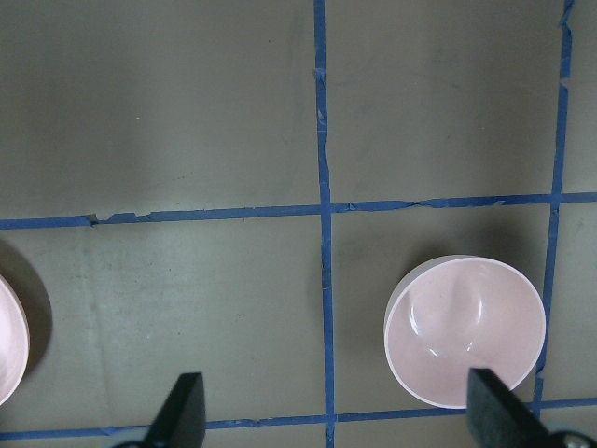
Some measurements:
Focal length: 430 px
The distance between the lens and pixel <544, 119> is 0.42 meters.
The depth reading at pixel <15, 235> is 0.43 meters.
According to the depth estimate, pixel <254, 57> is 0.40 meters from the camera.
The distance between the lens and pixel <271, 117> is 0.41 meters.
